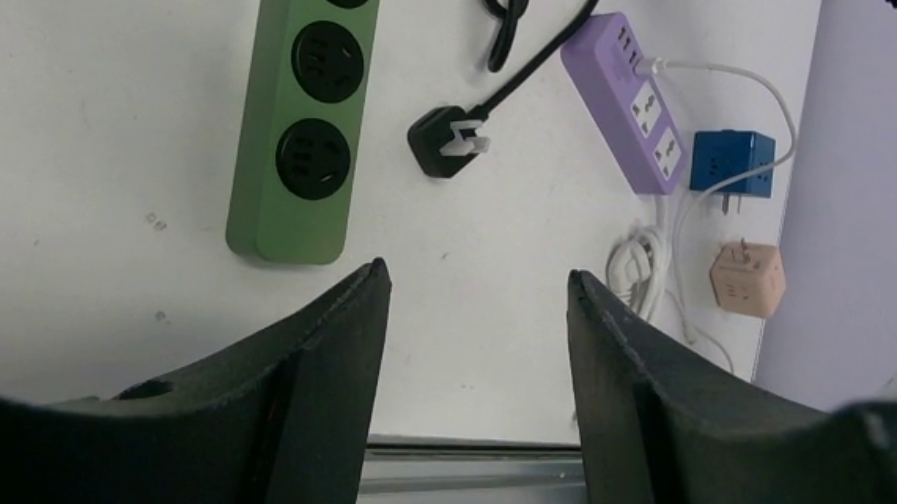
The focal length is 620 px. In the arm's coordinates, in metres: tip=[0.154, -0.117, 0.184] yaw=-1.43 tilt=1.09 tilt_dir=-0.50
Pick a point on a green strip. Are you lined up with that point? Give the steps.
Green strip: pixel (287, 62)
Spot straight below the gripper: (185, 220)
Error right in the picture: about 0.034 m
Error up in the picture: about 0.070 m
Picture right, in the arm's axes = (cos(yaw), sin(yaw)) = (cos(-1.43), sin(-1.43)) = (0.140, -0.990)
Picture up, in the arm's axes = (-sin(yaw), cos(yaw)) = (0.990, 0.140)
Move = error right * picture right + error up * picture up = 0.034 * (0.140, -0.990) + 0.070 * (0.990, 0.140) = (0.074, -0.024) m
New position = tip + move = (0.154, -0.117) + (0.074, -0.024) = (0.228, -0.141) m
Distance to move = sqrt(0.074^2 + (-0.024)^2) = 0.078 m
Lined up (within 0.02 m)? 0.078 >= 0.02, so no
